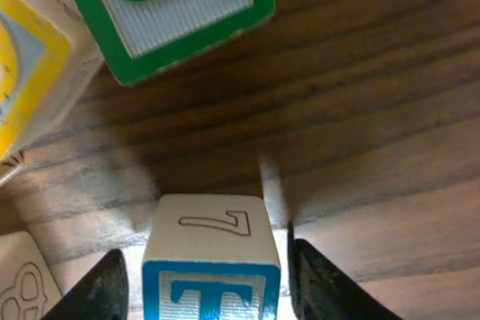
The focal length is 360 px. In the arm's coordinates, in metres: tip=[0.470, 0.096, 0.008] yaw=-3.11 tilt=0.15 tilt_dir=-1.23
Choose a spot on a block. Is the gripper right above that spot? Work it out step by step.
Block: at (211, 268)
Going straight down, the gripper lands at: (198, 277)
Offset right in the picture ≈ 0.003 m
Offset up in the picture ≈ 0.015 m
Picture right, in the arm's axes = (cos(yaw), sin(yaw)) = (cos(-3.11), sin(-3.11)) = (-1.000, -0.032)
Picture up, in the arm's axes = (-sin(yaw), cos(yaw)) = (0.032, -1.000)
Move = offset right · picture right + offset up · picture up = 0.003 · (-1.000, -0.032) + 0.015 · (0.032, -1.000) = (-0.003, -0.015) m
Goal = tip + move = (0.470, 0.096) + (-0.003, -0.015) = (0.467, 0.081) m
Distance to move = √((-0.003)² + (-0.015)²) = 0.015 m
Lined up (within 0.02 m)? 0.015 < 0.02, so yes
